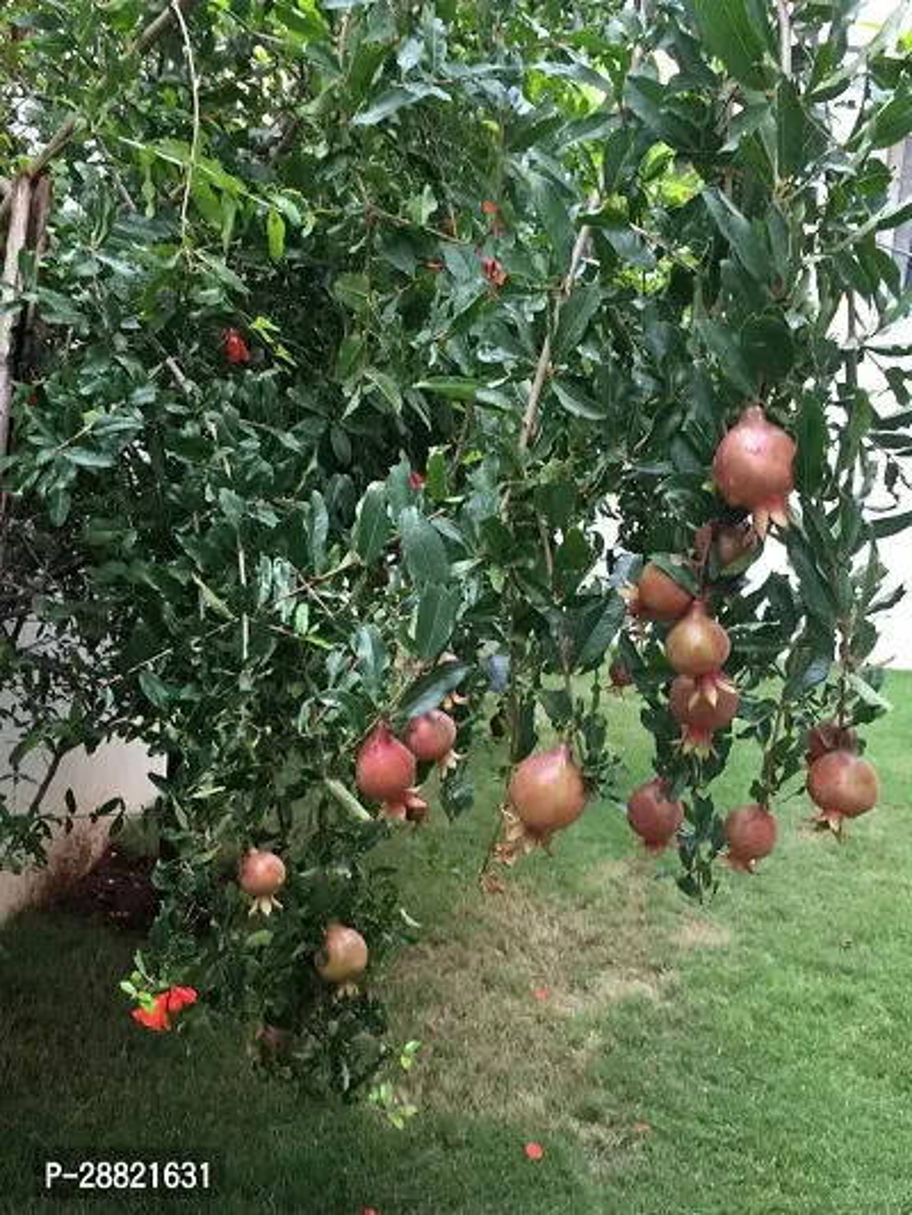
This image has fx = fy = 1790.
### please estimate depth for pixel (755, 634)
1.71 m

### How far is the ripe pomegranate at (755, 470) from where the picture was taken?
1.45 m

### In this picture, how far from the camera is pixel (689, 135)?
1.72 m

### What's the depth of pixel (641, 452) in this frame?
1.75 m

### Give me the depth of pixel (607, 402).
1.74 m

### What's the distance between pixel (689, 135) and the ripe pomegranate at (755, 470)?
0.44 m

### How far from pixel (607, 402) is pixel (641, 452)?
0.06 m

